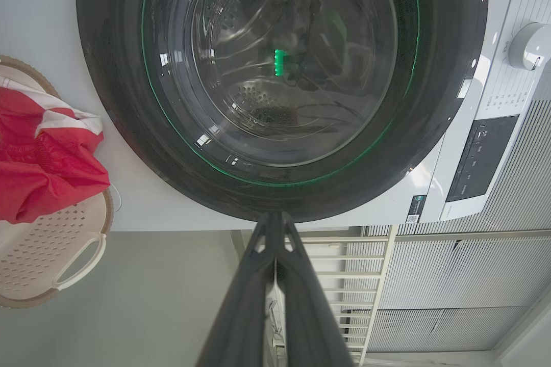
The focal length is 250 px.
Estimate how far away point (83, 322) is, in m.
0.52
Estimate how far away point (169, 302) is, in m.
0.86
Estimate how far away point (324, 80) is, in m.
0.36
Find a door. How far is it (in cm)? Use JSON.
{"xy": [152, 153], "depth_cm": 38.3}
